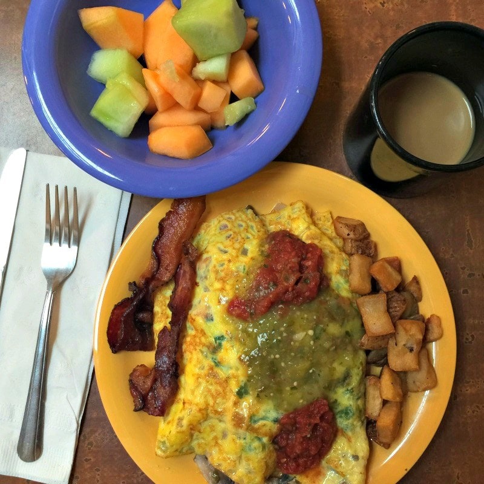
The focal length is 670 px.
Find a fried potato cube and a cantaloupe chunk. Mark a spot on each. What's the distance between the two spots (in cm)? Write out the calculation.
Fried potato cube: pixel (405, 345), depth ≈ 44.6 cm
Cantaloupe chunk: pixel (114, 28), depth ≈ 40.6 cm
Gap across the image ≈ 27.1 cm
Depth gap = 44.6 - 40.6 = 4.0 cm
Straight-line distance = √(gap across the image² + depth gap²) = √(27.1² + 4.0²) = 27.4 cm
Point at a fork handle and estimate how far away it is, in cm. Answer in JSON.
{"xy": [36, 390], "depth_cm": 47.0}
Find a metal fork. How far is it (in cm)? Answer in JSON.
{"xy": [53, 274], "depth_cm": 47.9}
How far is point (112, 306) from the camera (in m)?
0.46
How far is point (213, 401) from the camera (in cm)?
43.7
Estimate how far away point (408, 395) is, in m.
0.46
